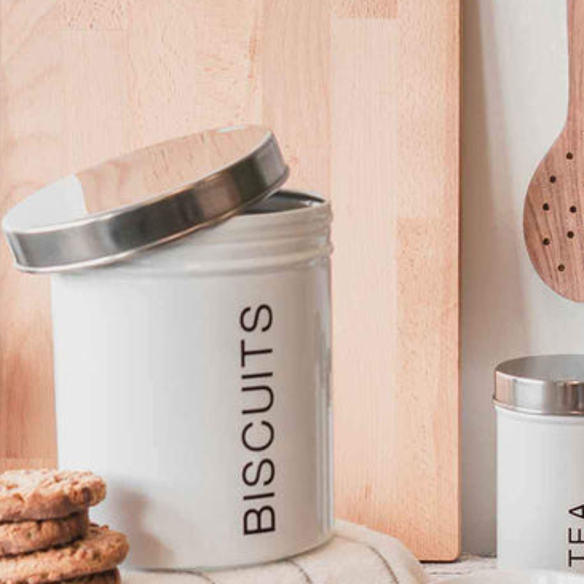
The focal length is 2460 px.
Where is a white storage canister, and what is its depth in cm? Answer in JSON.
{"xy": [192, 347], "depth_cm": 117.8}
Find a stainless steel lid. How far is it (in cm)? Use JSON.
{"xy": [144, 198], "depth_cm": 115.7}
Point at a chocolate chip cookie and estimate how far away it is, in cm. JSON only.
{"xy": [63, 559], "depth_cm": 114.0}
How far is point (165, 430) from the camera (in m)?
1.185
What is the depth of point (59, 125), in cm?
163.1
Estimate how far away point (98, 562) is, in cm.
114.6
